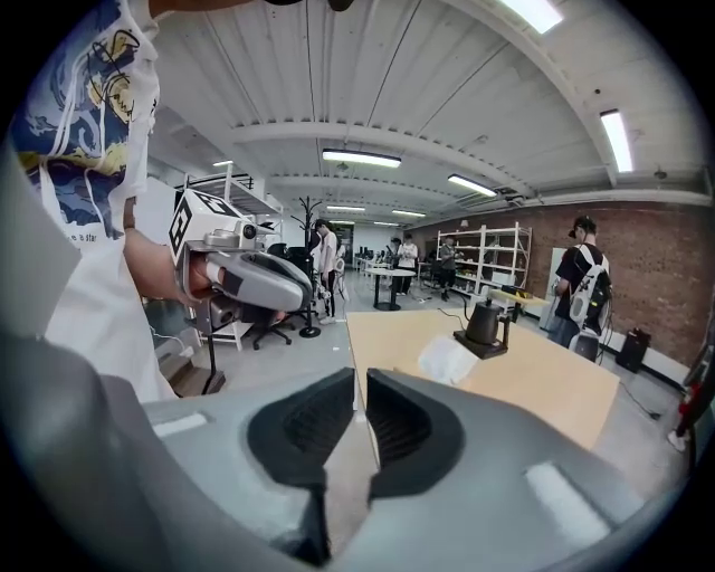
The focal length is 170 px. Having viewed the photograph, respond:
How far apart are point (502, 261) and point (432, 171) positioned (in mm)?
2801

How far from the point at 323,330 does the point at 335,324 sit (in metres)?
0.246

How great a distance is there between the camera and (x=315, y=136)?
181.9cm

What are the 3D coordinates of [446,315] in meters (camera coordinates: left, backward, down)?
(-0.540, -0.961, 0.180)

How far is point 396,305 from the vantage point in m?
3.319

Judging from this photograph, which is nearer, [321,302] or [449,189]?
[321,302]

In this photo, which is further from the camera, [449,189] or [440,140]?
[449,189]

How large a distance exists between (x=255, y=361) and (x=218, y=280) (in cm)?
183.3

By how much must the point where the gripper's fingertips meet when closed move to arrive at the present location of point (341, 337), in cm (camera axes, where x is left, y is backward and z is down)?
(21.5, -203.2, 62.1)

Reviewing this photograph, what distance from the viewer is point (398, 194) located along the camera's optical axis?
14.722ft

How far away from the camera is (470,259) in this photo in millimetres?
4359

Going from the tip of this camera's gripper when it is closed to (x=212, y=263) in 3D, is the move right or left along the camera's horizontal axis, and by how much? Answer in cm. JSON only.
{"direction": "left", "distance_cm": 13.4}

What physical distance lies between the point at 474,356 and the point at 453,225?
574.8cm

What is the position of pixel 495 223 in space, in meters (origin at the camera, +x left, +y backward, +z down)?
(-3.678, -3.646, -1.674)

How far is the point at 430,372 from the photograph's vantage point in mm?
365

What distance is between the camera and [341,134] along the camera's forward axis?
5.908 ft

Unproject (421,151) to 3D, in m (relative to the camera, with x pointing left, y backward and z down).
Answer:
(-0.952, -2.052, -2.031)

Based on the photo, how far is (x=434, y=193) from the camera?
13.231 ft

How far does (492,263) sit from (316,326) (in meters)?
4.495

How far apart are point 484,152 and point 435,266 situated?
3542 millimetres

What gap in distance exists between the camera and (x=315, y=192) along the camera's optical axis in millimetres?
4689

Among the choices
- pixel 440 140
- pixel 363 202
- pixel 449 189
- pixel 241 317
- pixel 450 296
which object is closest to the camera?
pixel 241 317

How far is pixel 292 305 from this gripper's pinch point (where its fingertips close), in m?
0.069

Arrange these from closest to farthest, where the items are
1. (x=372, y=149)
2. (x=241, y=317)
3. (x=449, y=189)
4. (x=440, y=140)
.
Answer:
(x=241, y=317) < (x=440, y=140) < (x=372, y=149) < (x=449, y=189)

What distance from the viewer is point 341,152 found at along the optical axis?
2.018 m

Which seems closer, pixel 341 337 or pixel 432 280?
pixel 341 337

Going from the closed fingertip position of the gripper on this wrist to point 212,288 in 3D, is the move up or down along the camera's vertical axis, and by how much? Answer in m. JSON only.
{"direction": "up", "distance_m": 0.050}
